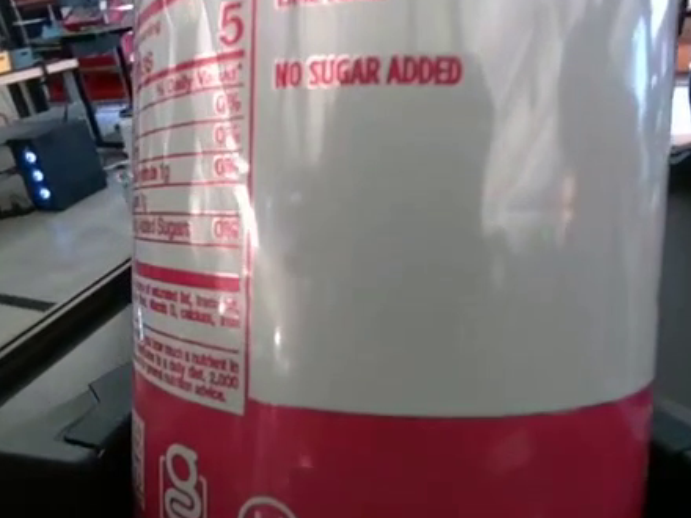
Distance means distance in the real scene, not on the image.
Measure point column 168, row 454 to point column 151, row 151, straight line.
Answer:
approx. 3.6 cm
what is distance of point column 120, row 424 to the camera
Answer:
approx. 6.3 cm
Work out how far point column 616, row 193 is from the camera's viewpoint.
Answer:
approx. 5.6 cm
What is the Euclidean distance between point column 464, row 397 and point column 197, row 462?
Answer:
approx. 3.0 cm
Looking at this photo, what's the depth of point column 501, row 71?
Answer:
approx. 5.1 cm
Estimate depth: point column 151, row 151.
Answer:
approx. 5.9 cm
